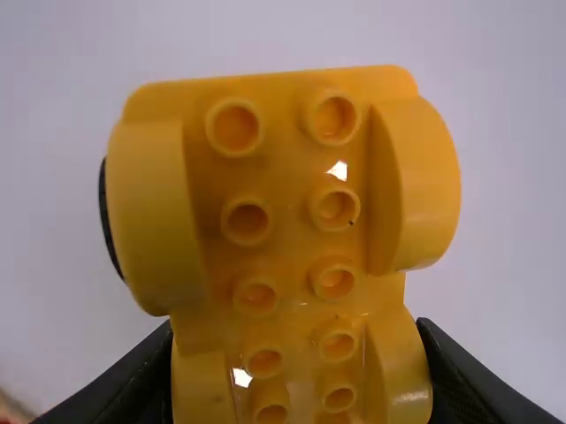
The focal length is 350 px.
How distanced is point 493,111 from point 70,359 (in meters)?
0.392

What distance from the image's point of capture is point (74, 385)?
0.934 ft

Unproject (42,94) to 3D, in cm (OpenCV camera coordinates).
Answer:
(-19.3, -9.4, 26.5)

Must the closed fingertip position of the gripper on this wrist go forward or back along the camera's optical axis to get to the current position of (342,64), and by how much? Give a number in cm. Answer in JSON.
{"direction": "forward", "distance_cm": 16.4}

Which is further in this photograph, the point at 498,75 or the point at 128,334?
the point at 128,334

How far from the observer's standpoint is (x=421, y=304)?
27.4 cm

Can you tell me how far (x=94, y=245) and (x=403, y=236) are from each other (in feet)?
0.910

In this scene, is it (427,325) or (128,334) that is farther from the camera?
(128,334)

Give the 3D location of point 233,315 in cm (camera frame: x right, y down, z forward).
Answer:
(-1.2, 2.1, 7.3)

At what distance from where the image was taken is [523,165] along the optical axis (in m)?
0.264

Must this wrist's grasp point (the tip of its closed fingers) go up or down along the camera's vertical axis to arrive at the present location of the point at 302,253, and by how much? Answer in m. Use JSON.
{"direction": "up", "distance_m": 0.027}

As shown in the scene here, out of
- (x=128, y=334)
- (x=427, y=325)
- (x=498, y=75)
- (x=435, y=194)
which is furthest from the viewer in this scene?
(x=128, y=334)

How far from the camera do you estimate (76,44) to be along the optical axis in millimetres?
262

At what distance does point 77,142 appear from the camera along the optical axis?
0.879 ft

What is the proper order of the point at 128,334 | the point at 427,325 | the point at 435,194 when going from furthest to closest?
the point at 128,334 → the point at 427,325 → the point at 435,194

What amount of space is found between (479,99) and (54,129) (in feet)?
1.081

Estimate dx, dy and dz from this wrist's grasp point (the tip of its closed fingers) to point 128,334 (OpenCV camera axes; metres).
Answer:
(-0.133, 0.063, 0.185)

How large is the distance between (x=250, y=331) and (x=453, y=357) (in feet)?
0.140

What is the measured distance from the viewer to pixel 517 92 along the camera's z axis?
0.259 metres

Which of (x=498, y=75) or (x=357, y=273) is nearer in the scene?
(x=357, y=273)

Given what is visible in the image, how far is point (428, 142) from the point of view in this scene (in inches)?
2.46

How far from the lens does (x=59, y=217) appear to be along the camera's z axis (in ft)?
0.896

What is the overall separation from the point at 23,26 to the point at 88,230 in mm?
162

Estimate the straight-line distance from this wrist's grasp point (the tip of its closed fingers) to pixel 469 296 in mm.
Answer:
230

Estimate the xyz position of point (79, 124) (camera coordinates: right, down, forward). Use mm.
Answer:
(-165, -71, 267)

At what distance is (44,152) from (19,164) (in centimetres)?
2.3

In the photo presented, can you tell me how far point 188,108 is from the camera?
0.197 ft
